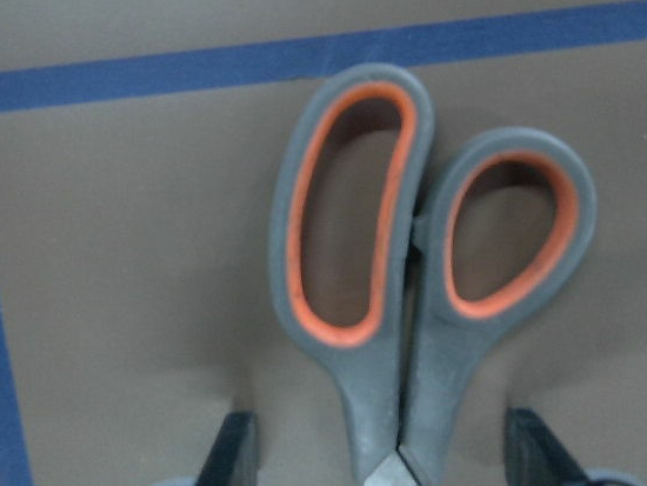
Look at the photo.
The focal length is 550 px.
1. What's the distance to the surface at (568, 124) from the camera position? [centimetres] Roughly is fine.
14 cm
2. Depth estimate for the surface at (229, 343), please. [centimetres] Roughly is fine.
15 cm
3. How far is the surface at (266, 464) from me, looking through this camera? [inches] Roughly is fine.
6 in
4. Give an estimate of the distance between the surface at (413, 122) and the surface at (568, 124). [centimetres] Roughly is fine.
4 cm
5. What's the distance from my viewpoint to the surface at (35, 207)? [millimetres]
144 mm
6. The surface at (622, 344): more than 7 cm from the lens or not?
Yes
